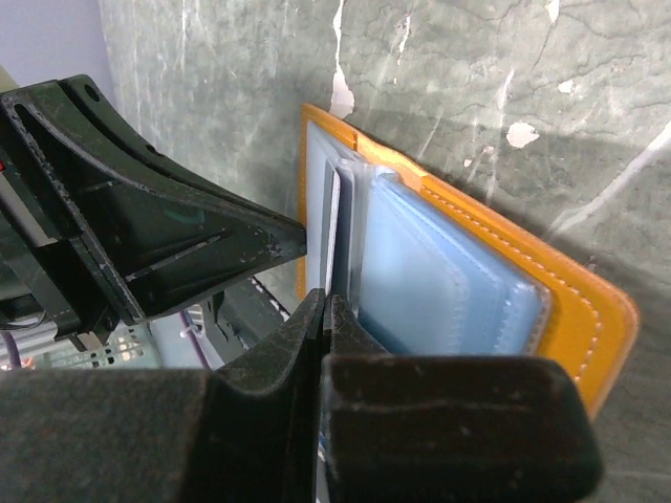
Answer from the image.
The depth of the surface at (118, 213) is 16.9 cm.
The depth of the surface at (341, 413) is 3.1 cm.
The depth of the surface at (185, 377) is 3.3 cm.
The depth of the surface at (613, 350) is 7.9 cm.
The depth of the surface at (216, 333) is 37.7 cm.
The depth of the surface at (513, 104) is 10.7 cm.
